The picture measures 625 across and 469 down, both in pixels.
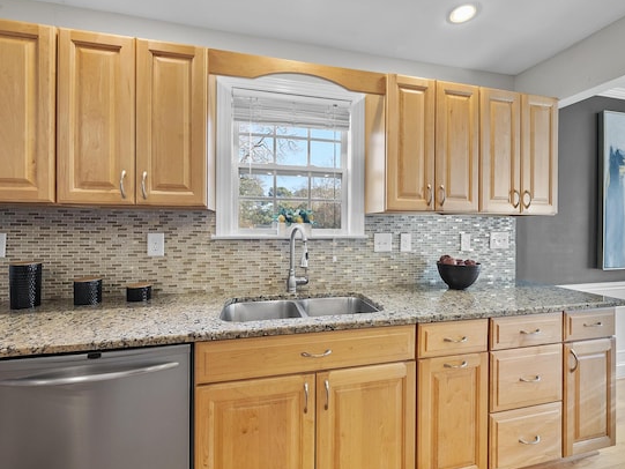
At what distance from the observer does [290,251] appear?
2078 mm

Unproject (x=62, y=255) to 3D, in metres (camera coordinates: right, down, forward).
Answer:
(-1.37, 0.12, 1.85)

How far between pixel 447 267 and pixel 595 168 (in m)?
1.93

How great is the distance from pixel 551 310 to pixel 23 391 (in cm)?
235

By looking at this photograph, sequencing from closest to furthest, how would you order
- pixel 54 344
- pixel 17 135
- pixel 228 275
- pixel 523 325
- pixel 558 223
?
pixel 54 344 → pixel 17 135 → pixel 523 325 → pixel 228 275 → pixel 558 223

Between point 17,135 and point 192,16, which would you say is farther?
point 192,16

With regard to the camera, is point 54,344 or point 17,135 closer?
point 54,344

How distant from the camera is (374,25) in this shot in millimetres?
2010

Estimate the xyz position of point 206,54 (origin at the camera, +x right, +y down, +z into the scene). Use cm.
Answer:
(-53, -90, 168)

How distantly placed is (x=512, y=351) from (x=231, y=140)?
200 centimetres

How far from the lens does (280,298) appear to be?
6.57 ft

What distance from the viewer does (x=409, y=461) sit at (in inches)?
62.4

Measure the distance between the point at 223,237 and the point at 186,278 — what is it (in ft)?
1.08

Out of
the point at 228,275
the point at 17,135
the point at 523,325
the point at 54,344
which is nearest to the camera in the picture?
the point at 54,344

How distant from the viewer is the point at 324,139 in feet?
7.60

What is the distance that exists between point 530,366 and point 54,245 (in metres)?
2.64

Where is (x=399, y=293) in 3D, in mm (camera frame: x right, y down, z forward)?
(539, 369, 2085)

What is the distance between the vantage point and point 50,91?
59.5 inches

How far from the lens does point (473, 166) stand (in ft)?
6.95

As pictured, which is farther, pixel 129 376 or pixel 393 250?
pixel 393 250

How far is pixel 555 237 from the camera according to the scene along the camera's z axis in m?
2.81

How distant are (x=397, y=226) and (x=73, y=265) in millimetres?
2013

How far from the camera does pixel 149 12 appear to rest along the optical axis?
189 cm
